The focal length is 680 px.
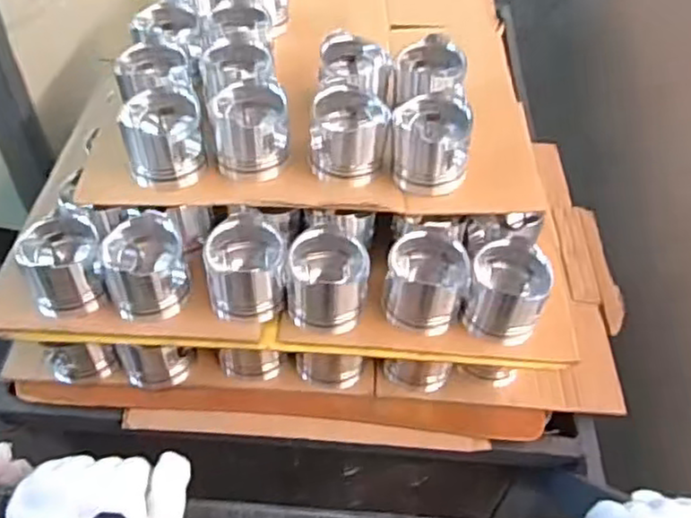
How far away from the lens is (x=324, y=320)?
29.77 inches

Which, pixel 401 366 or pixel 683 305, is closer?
pixel 401 366

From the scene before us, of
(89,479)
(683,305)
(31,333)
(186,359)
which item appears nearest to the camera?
(89,479)

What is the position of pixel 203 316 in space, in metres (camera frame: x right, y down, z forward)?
(-0.165, 0.067, 0.788)

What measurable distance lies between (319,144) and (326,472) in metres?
0.524

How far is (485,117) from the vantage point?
97.5 centimetres

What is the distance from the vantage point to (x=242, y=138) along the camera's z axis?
2.503ft

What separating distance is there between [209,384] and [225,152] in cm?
28.8

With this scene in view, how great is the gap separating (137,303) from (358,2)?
626 millimetres

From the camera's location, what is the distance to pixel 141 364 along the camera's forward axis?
0.809 meters

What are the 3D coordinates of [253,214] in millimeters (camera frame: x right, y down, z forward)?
(-105, -50, 769)

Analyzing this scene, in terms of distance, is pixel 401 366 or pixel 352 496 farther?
pixel 352 496

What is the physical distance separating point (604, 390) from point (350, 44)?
538mm

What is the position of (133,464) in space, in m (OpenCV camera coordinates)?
(-0.165, 0.160, 0.529)

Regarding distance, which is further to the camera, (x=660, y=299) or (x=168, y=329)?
(x=660, y=299)

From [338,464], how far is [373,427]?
0.240 m

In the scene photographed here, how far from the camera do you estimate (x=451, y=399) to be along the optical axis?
0.851 meters

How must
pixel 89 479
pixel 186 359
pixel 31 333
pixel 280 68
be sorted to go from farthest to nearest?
pixel 280 68 → pixel 186 359 → pixel 31 333 → pixel 89 479

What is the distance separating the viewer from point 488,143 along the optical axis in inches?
38.16

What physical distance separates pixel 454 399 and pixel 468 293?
0.166 m

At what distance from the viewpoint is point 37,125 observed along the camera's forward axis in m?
1.529

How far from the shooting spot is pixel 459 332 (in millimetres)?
787

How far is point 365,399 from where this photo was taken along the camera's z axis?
0.820 meters
